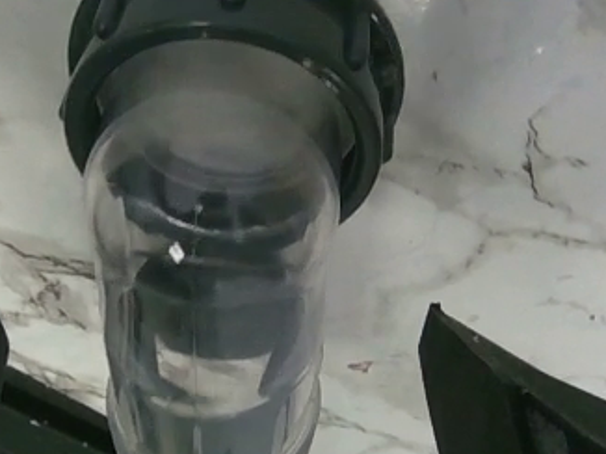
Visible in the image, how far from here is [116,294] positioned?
136mm

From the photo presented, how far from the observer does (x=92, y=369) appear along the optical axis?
0.829 feet

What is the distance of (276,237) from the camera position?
129 millimetres

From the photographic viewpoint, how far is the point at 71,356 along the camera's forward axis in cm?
24.7

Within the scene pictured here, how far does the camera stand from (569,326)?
0.699ft

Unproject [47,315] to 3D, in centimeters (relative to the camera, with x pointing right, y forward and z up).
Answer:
(-8.2, 22.7, -2.8)

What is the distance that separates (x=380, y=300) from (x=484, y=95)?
0.08 metres

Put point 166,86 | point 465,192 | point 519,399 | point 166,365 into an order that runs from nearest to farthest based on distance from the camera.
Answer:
point 519,399, point 166,86, point 166,365, point 465,192

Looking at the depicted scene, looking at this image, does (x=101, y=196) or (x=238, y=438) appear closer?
(x=101, y=196)

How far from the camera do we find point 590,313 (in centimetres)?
20.7

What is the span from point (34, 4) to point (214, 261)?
0.06 meters

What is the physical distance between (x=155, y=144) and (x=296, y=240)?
0.101 ft

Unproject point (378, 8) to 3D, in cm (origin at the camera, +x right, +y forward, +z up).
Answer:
(1.3, 13.4, 4.0)

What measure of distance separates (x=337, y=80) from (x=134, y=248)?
4.5cm

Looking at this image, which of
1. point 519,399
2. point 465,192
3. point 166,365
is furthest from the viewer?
point 465,192

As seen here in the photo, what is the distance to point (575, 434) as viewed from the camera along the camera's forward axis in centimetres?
8.5

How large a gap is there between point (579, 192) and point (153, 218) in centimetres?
10.0

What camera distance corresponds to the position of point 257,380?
0.494 ft

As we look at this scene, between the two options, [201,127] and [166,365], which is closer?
[201,127]

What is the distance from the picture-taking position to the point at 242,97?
12.1 centimetres

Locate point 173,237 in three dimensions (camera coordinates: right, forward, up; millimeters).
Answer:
(-22, 125, -2)

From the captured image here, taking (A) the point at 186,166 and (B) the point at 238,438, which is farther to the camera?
(B) the point at 238,438

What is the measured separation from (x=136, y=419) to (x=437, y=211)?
8.5cm
